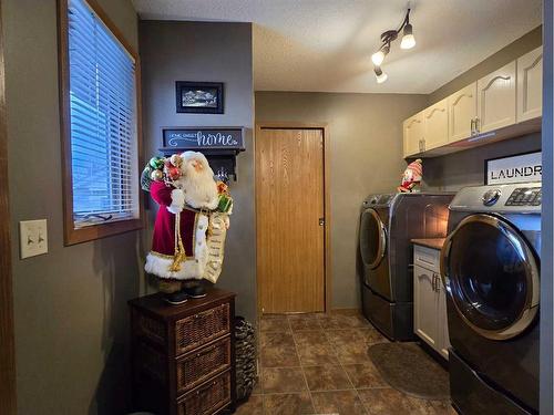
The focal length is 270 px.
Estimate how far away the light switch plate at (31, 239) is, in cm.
83.3
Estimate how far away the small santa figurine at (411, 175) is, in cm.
250.6
